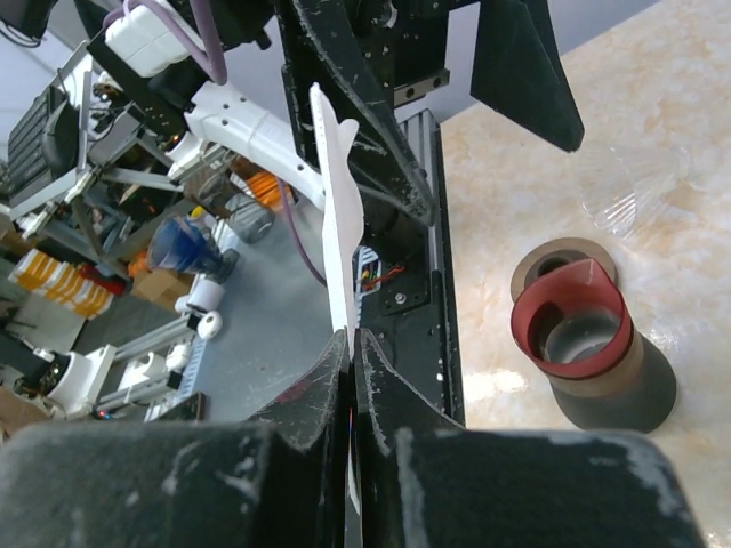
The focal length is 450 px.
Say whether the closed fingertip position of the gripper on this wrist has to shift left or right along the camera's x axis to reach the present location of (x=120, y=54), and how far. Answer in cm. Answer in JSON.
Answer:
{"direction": "left", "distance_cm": 24.2}

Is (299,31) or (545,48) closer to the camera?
(299,31)

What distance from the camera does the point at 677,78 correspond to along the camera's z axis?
49.6 centimetres

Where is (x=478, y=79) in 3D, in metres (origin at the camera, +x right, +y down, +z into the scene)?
(0.065, -0.115, 0.258)

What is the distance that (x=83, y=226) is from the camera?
10.510 feet

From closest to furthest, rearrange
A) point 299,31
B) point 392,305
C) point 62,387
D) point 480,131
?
point 299,31
point 392,305
point 480,131
point 62,387

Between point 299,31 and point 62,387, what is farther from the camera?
point 62,387

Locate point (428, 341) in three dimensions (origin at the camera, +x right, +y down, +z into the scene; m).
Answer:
(0.072, 0.073, 0.511)

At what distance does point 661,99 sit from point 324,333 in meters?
0.493

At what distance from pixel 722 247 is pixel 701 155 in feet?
0.362

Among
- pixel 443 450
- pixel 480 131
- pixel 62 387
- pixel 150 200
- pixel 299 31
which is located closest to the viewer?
pixel 443 450

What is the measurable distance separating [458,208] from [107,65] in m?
0.436

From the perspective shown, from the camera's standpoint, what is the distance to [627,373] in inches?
11.36

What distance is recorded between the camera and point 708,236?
387mm

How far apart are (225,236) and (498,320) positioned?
0.699 metres

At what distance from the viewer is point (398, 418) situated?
0.255ft

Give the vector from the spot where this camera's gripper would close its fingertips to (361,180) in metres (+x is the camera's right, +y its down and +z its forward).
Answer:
(0.002, -0.068, 0.072)

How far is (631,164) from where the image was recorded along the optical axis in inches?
18.63

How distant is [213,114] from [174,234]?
382 millimetres

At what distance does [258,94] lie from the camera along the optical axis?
2.535 ft

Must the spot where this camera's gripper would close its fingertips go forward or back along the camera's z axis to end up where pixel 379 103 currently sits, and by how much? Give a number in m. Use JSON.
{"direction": "forward", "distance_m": 0.035}

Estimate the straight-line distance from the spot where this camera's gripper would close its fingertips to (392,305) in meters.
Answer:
0.421

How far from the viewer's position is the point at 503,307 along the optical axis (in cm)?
47.8

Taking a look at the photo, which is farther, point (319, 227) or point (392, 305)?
point (319, 227)

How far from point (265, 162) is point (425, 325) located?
26.6 centimetres

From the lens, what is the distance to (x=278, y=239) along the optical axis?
2.802 feet

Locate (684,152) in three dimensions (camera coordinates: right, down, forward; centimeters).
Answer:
(32.0, -12.6, 44.3)
